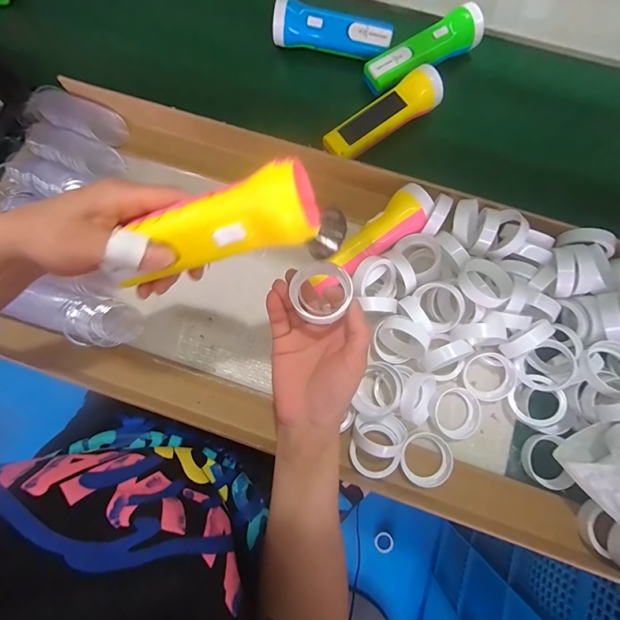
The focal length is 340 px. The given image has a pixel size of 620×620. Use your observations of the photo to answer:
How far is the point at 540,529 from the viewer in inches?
14.89

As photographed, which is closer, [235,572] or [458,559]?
[235,572]

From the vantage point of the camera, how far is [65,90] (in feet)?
1.37

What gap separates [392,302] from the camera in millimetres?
359

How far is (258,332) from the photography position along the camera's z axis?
396 millimetres

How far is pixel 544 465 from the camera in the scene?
36.3 cm

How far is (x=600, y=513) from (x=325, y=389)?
0.32m

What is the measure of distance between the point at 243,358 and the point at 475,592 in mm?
793

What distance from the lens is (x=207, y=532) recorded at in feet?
0.82

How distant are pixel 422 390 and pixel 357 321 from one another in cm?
14.9

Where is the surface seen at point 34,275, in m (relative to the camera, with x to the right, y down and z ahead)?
(-0.205, -0.026, 0.251)

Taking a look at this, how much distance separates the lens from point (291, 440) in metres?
0.28

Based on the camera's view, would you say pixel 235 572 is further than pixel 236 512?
No

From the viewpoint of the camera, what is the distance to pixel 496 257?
0.37 metres

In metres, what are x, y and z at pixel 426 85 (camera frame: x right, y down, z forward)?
(0.149, -0.286, 0.429)

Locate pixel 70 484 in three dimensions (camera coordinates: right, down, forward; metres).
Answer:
(-0.162, 0.117, 0.227)

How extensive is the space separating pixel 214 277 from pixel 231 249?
206 millimetres

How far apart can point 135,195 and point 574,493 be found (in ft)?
1.61

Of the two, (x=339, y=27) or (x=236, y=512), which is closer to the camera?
(x=236, y=512)

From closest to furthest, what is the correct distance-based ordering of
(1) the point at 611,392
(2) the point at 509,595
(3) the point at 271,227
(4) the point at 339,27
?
1. (3) the point at 271,227
2. (1) the point at 611,392
3. (4) the point at 339,27
4. (2) the point at 509,595

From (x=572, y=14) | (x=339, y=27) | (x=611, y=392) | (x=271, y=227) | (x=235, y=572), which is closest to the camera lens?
(x=271, y=227)

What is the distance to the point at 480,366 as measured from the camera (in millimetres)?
390

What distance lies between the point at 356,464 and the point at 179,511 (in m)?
0.18
